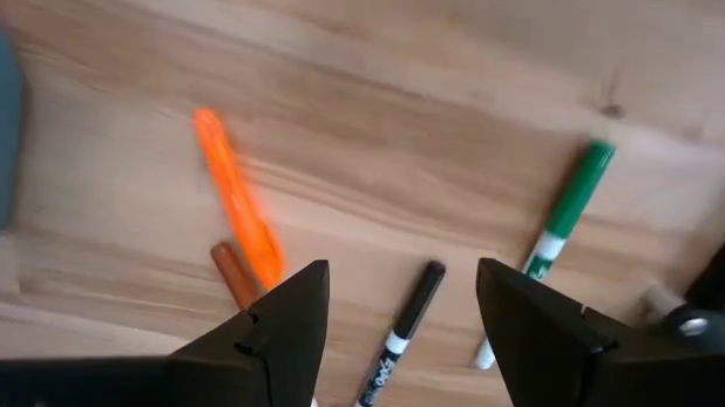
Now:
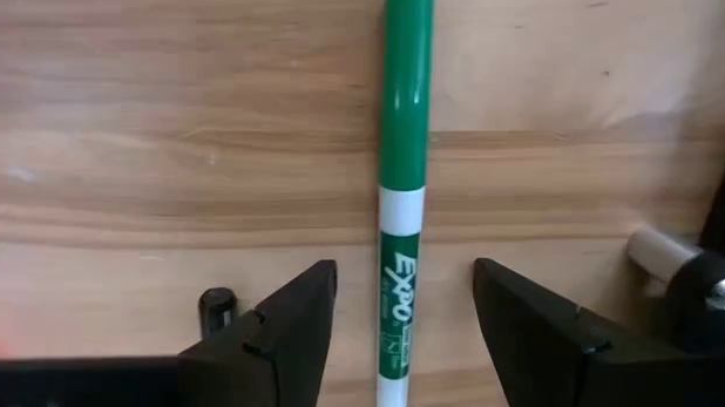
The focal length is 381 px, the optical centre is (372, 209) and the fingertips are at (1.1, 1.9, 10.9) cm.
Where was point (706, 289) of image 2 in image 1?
[682, 321]
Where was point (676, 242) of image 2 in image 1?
[672, 295]
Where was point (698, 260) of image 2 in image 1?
[682, 307]
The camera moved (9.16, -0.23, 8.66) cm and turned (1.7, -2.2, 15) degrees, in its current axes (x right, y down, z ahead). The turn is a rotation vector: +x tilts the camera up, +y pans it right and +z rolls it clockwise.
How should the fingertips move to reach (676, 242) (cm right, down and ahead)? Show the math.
In image 1: (672, 295)
Lens distortion: small, but the shift is too small to rely on once the turn is undone
Estimated depth ≈ 10.3 cm
Right of the camera = (x - centre x) · depth / focal length = (676 - 372) · 10.3 / 381 = 8.2 cm
Down from the camera = (y - centre y) · depth / focal length = (242 - 209) · 10.3 / 381 = 0.9 cm
From the fingertips = (right, down, depth) - fingertips = (8.2, 0.9, 10.3) - (1.1, 1.9, 10.9) = (7.1, -1.0, -0.6) cm
Between the fingers? no
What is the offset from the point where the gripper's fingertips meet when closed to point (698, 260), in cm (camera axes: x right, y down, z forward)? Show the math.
In image 1: (682, 307)
Lens distortion: small, but the shift is too small to rely on once the turn is undone
Estimated depth ≈ 9.4 cm
Right of the camera = (x - centre x) · depth / focal length = (698 - 372) · 9.4 / 381 = 8.0 cm
Down from the camera = (y - centre y) · depth / focal length = (260 - 209) · 9.4 / 381 = 1.3 cm
From the fingertips = (right, down, depth) - fingertips = (8.0, 1.3, 9.4) - (1.1, 1.9, 10.9) = (6.9, -0.6, -1.5) cm
Between the fingers? no
